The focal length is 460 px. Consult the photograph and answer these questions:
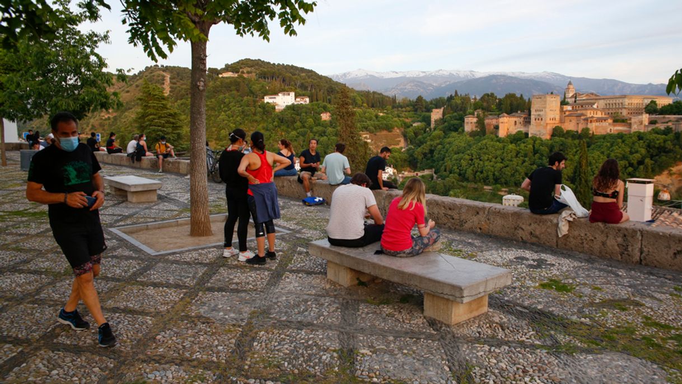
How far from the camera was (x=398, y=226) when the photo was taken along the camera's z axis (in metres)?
4.07

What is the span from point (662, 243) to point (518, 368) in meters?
3.20

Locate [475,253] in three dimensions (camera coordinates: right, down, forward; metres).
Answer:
(1.67, 0.77, 5.70)

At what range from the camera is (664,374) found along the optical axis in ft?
9.29

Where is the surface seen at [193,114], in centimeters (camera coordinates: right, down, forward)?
(-200, -105, 621)

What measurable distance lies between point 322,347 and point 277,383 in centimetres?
53

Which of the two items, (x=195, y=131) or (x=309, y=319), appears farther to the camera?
(x=195, y=131)

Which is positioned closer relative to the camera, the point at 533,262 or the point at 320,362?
the point at 320,362

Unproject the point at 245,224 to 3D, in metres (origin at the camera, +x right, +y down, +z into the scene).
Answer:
(-1.11, 0.38, 5.33)

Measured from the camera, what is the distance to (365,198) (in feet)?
14.5

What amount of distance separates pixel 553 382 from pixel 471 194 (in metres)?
71.0

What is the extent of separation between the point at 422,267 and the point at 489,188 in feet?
256

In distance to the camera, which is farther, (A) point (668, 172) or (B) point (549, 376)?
(A) point (668, 172)

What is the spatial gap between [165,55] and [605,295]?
5430 mm

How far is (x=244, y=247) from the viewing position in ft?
17.4

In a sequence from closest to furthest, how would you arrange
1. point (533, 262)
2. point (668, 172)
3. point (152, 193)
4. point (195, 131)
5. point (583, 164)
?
point (533, 262) → point (195, 131) → point (152, 193) → point (583, 164) → point (668, 172)

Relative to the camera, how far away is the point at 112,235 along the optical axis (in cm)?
652

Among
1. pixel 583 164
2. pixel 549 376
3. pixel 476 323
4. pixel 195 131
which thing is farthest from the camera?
pixel 583 164

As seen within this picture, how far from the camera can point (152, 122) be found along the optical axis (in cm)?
4709

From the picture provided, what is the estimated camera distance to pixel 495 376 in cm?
281

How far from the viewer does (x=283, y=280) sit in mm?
4680

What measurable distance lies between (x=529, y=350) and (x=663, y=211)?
14864 millimetres

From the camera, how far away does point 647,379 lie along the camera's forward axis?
2779 mm
